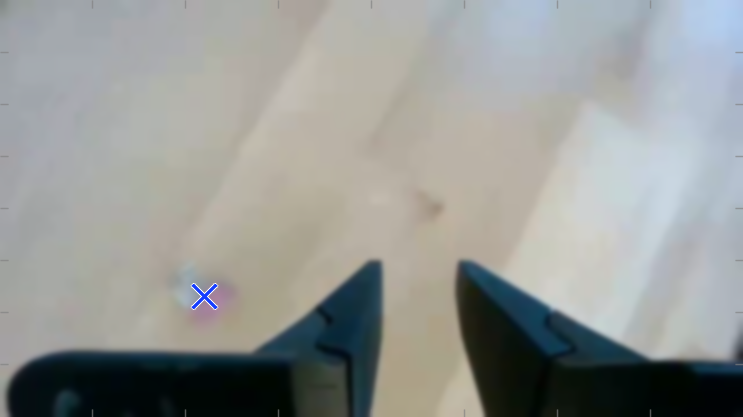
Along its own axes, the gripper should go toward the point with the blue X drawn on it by 8.2 centimeters to the left and 3.2 centimeters down.
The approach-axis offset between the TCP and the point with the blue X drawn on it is 3.9 centimeters.
